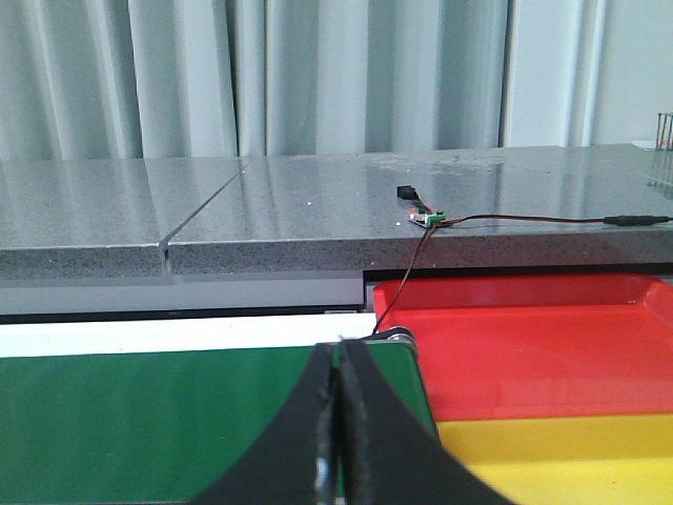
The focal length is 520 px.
Can you tell how far the point at <518, 244> is from the camera, in cm? Roughly is fine. Write numbers in words.

fifty-seven centimetres

what's the real distance the point at <298, 244> to the point at <393, 91>
Measure in cm. Roughly is fine. Write numbers in words.

seventy-four centimetres

So how far is the point at <164, 57> from the point at <163, 264>, in cm? Roughly is fine. Write numbers in words.

seventy-four centimetres

Is the point at <298, 244> less than 130 centimetres away from where the picture was taken?

yes

If you measured straight from the point at <182, 156> to the point at <518, 244> with a ruler, what would you get, in cm? Roughly is fine. Write numbers in words.

eighty-nine centimetres

